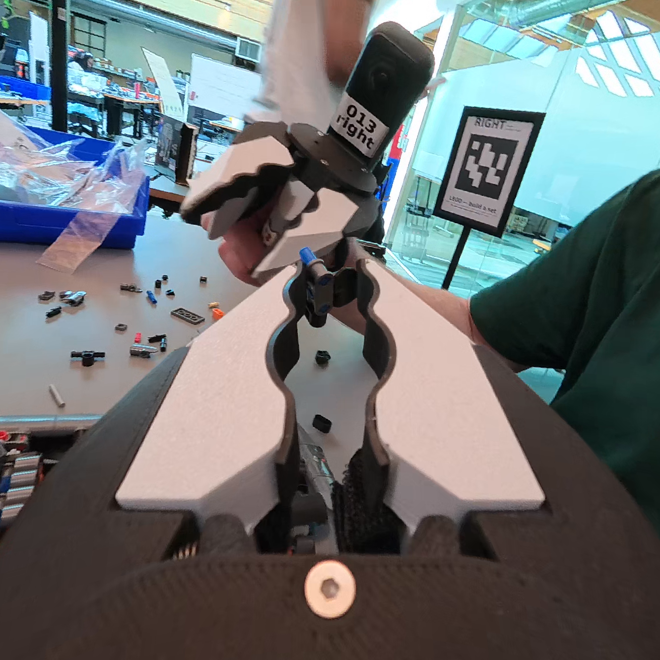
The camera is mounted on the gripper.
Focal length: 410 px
point (x=275, y=133) depth: 0.26 m
depth of point (x=409, y=234): 4.36 m
point (x=275, y=133) to point (x=80, y=431) dist: 0.21 m
camera-to-point (x=441, y=209) distance: 1.22 m
